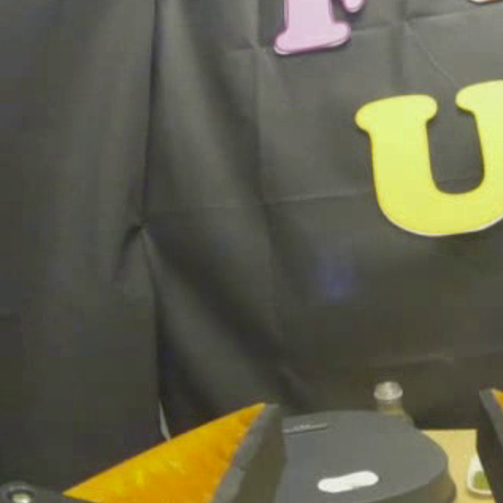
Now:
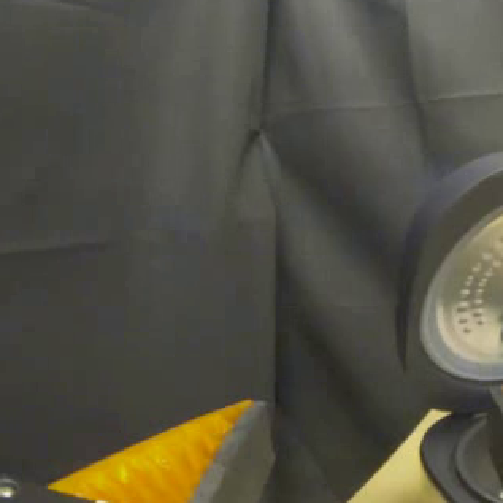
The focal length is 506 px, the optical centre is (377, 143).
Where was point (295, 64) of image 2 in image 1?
[170, 166]
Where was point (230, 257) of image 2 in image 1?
[119, 329]
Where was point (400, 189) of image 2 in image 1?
[254, 275]
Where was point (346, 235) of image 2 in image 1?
[213, 312]
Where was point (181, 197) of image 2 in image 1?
[75, 280]
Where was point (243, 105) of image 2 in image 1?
[127, 202]
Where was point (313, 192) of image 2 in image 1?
[185, 276]
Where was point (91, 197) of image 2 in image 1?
[3, 280]
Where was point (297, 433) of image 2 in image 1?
hidden
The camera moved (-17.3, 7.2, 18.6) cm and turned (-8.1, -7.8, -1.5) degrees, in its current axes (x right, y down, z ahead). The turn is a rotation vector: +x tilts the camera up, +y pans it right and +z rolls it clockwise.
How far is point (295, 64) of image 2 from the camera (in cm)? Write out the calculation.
In image 1: (170, 166)
Lens distortion: too large to triangulate
Depth ≈ 105.0 cm
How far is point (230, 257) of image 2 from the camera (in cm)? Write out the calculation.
In image 1: (119, 329)
Lens distortion: too large to triangulate
Depth ≈ 89.0 cm
